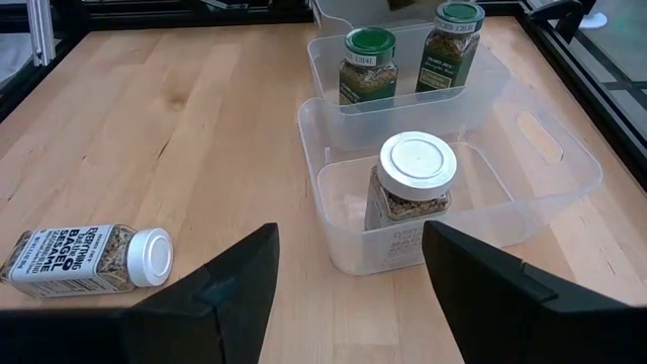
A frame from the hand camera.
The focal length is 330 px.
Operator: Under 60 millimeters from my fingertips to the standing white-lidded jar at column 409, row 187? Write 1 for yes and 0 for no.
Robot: 0
